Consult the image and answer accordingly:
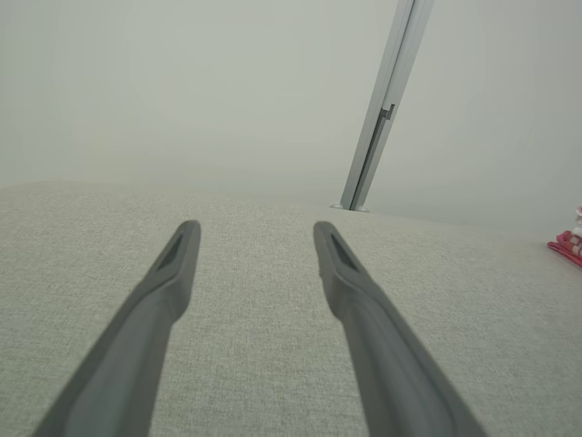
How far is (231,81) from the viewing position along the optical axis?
2.065 feet

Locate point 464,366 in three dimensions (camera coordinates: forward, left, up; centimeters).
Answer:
(24.3, -13.5, -11.6)

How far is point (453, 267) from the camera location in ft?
1.206

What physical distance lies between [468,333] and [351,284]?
10.09 inches

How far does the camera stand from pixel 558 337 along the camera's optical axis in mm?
292

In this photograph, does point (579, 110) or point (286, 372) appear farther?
point (579, 110)

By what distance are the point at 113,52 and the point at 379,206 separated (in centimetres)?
72.4

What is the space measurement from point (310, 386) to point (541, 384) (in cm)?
18.7

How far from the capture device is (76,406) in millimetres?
48

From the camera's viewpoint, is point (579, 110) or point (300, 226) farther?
point (579, 110)

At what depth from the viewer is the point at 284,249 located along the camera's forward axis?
337 mm

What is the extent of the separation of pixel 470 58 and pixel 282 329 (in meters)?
0.704

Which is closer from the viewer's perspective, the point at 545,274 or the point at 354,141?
the point at 545,274

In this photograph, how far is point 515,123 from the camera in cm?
71.3

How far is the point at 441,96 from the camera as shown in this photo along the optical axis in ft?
2.222

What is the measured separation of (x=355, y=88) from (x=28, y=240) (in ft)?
2.091

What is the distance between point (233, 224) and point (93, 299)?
6.99 inches

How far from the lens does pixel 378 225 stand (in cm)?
44.3

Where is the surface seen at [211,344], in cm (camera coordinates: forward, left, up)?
(21.7, 5.9, -9.3)

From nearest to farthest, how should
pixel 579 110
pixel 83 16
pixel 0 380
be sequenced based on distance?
pixel 0 380, pixel 83 16, pixel 579 110

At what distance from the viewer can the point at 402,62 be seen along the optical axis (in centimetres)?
64.0

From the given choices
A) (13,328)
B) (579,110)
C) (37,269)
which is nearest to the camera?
(13,328)

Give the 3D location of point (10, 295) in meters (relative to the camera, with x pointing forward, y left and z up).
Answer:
(0.216, 0.226, -0.063)
